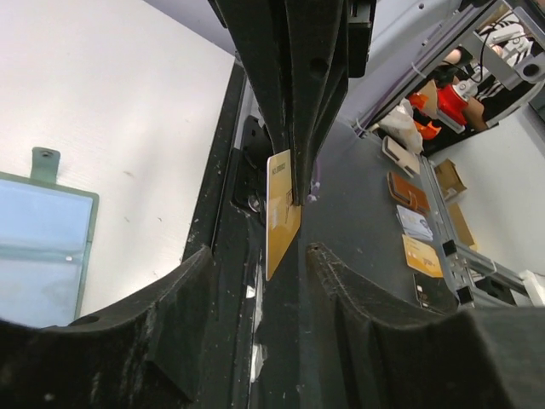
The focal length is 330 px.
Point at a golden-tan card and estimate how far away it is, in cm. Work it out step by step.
Location: (283, 215)
Endpoints: (282, 257), (284, 151)
Apparent span = sqrt((284 - 282)^2 + (257 - 151)^2) = 106 px
Real span ≈ 5.2 cm
Depth = focal length * real span / apparent span = 330 * 5.2 / 106 = 16.2 cm
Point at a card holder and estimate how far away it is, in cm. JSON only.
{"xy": [404, 191], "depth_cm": 72.4}
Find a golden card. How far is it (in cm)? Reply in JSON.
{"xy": [421, 256], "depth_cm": 64.4}
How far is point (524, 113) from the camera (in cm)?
230.7
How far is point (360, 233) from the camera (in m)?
0.580
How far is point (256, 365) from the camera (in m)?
0.349
